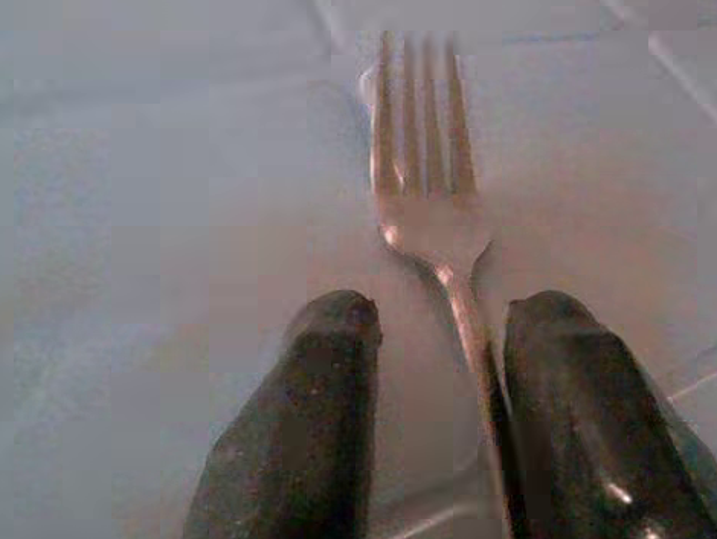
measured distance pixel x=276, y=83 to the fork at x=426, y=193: 4.7 cm
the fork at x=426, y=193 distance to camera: 13.1 cm
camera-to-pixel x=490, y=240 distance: 12.5 cm
